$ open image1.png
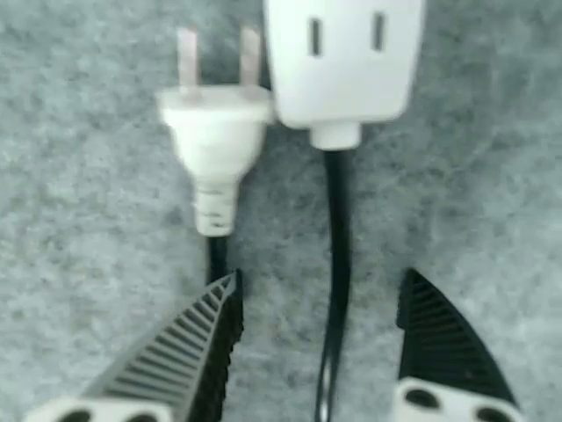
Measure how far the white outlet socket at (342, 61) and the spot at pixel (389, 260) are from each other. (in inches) 2.4
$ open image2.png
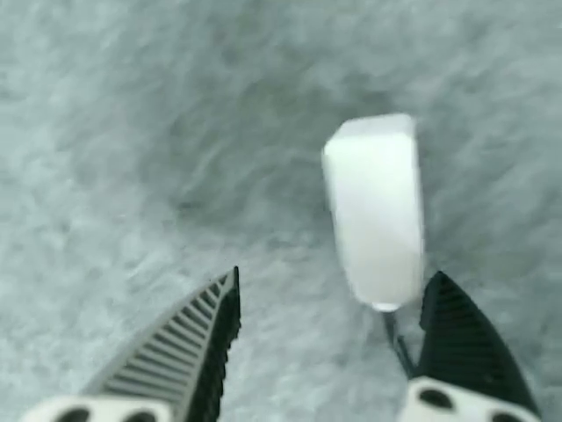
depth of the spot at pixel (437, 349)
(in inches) 3.4
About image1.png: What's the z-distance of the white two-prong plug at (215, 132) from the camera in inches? 3.5
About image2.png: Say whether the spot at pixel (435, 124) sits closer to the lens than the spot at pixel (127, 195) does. yes
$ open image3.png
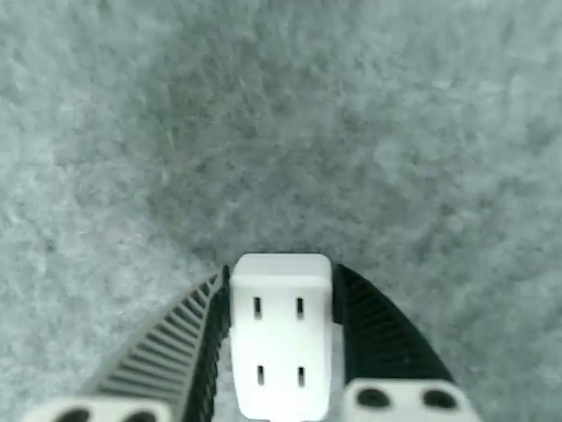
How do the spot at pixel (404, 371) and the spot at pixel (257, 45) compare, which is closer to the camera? spot at pixel (404, 371)
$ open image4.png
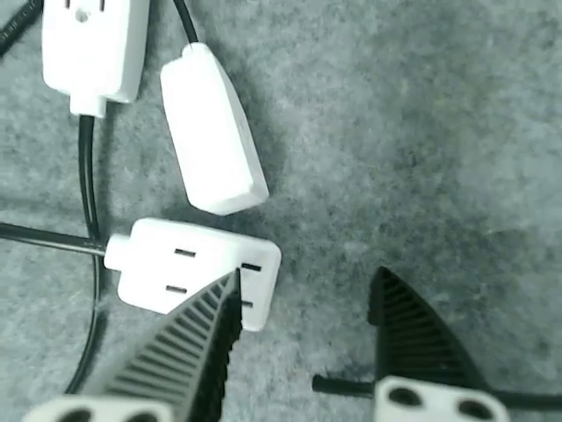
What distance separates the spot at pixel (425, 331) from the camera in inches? 3.7
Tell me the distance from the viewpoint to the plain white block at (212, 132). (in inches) 4.8
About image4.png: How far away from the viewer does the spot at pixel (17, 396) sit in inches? 6.0
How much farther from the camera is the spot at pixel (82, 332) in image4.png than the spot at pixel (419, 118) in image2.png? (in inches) 1.1
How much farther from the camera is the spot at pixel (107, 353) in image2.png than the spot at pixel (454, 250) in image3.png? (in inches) 1.8
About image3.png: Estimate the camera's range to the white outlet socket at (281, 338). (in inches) 4.6
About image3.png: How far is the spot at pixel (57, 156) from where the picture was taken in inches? 5.0
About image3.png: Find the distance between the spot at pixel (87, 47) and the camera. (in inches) 4.7
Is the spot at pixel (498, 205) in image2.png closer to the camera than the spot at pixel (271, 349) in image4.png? yes
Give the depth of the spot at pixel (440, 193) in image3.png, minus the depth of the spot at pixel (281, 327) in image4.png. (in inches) -1.3
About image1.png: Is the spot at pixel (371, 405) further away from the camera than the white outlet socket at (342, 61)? yes
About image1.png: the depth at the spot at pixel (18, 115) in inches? 3.8
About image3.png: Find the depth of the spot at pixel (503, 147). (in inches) 4.5
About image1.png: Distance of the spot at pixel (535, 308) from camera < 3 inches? no
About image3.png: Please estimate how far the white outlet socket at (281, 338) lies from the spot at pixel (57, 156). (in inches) 3.6
